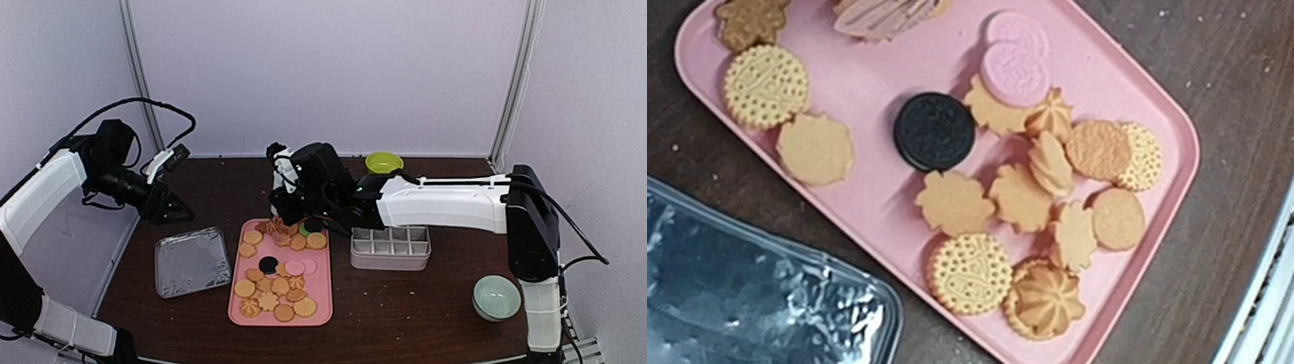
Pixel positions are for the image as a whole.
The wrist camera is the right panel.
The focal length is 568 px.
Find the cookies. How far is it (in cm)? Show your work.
Pixel: (967, 273)
Endpoints: (969, 234), (969, 316)
Apparent size = 316 - 234 = 82 px
Actual size: about 4.4 cm
Distance from the camera = focal length * actual size / apparent size = 568 * 4.4 / 82 = 30.5 cm
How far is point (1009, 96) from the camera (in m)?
0.332
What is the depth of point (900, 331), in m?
0.290
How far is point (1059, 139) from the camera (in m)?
0.347
